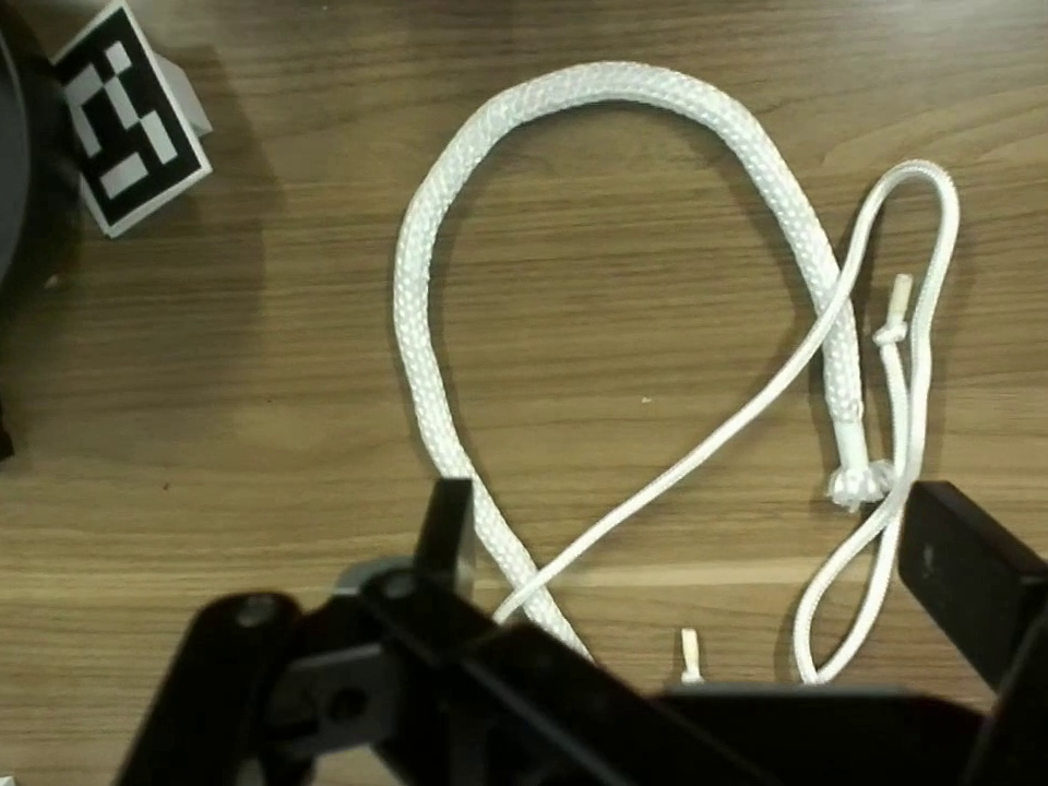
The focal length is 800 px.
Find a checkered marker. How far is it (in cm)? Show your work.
Pixel: (141, 123)
Edges: (70, 42), (174, 197)
Span in pixels = sqrt((174 - 70)^2 + (197 - 42)^2) = 187 px
True span: about 6.9 cm
Distance = focal length * true span / span in pixels = 800 * 6.9 / 187 = 29.5 cm
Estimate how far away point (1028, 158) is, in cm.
32.0
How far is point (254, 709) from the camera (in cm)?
9.0
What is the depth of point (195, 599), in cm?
36.7
